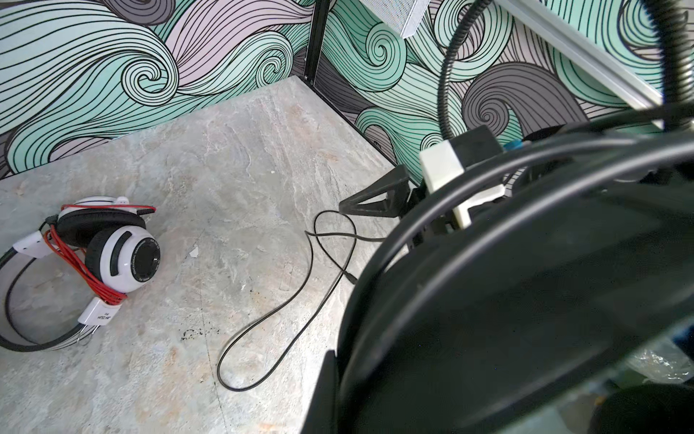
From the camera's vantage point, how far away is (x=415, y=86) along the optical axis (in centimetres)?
66.8

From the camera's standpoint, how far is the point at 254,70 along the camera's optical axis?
70.4cm

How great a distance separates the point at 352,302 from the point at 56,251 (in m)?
0.492

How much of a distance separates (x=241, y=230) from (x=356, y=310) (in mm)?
485

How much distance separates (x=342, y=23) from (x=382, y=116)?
267mm

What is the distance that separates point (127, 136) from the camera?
1.768 feet

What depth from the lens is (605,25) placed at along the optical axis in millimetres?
414

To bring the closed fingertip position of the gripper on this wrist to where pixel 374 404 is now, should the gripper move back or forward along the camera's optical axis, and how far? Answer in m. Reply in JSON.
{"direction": "back", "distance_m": 0.035}

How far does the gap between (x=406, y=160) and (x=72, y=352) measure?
844mm

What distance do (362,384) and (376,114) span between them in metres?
0.820

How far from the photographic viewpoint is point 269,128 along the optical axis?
0.673m

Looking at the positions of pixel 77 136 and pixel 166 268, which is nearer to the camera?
pixel 166 268

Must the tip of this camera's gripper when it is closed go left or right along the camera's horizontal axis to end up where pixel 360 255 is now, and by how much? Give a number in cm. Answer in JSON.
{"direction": "right", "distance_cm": 4.5}

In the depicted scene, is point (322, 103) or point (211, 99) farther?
point (322, 103)

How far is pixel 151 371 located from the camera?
373 mm

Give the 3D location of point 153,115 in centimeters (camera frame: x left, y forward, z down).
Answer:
(44.3, 57.2, -23.6)

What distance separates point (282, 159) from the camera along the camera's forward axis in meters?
0.636

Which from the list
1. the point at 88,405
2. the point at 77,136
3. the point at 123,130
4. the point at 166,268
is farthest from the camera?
the point at 123,130

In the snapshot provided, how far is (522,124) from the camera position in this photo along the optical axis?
561 millimetres

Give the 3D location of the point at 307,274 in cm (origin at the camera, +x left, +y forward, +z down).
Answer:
(7.4, 51.5, 10.1)

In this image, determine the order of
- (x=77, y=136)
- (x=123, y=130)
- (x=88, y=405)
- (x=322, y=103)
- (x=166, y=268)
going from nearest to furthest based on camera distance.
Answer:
(x=88, y=405), (x=166, y=268), (x=77, y=136), (x=123, y=130), (x=322, y=103)

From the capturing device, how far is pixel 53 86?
426mm

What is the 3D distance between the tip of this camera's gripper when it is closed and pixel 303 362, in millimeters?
397

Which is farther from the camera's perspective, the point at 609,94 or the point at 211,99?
the point at 211,99

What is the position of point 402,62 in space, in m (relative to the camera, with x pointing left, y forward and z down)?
(-0.165, 0.657, -0.405)

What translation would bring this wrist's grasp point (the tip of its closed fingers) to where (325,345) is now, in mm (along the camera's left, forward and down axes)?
(30, 369, 166)

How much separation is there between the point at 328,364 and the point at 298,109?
766 mm
